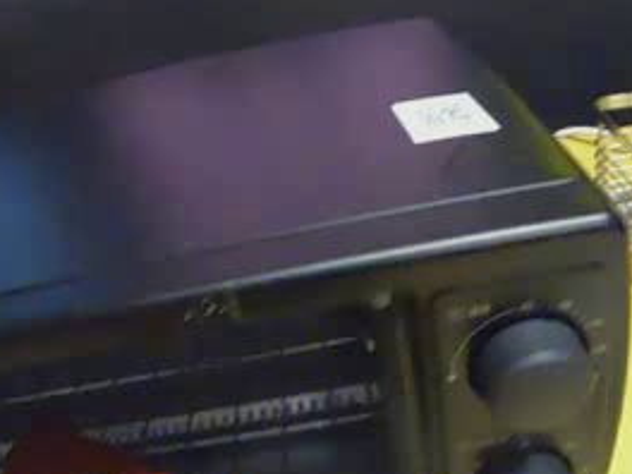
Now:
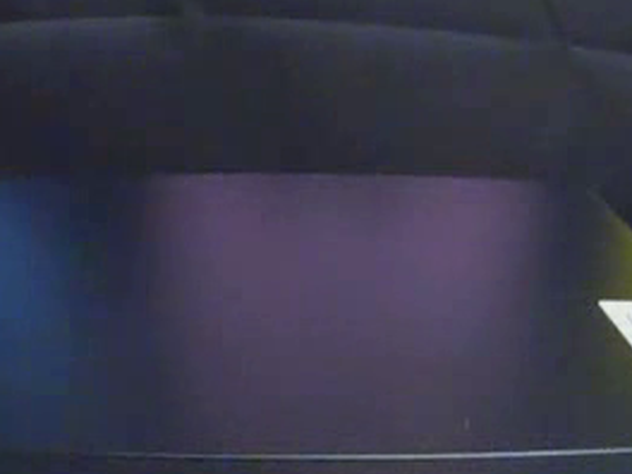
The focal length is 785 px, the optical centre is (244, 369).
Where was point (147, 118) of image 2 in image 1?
[83, 61]
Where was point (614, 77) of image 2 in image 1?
out of view
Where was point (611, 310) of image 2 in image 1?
moved
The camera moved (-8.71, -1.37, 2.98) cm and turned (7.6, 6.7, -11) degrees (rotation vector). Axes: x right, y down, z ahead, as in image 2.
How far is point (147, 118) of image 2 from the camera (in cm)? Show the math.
In image 1: (83, 61)
Lens distortion: too large to triangulate
Estimated depth ≈ 66.7 cm
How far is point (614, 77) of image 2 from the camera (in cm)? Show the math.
In image 1: out of view, so can't triangulate
Estimated depth ≈ 65.7 cm
